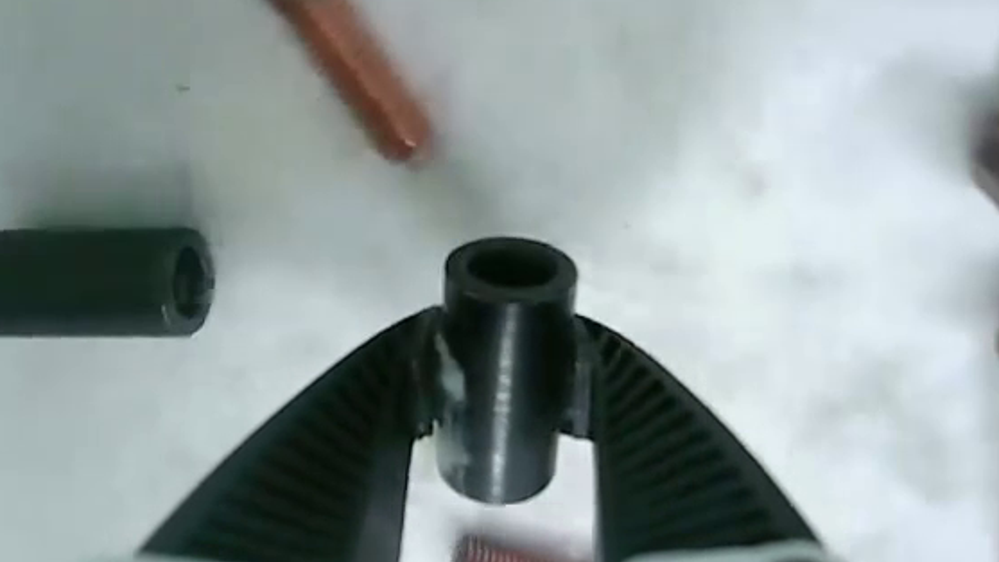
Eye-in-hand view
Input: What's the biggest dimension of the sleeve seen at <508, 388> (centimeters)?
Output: About 3.8 centimeters.
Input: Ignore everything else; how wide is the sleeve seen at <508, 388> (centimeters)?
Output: About 2.5 centimeters.
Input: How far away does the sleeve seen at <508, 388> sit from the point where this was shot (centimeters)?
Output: About 10.8 centimeters.
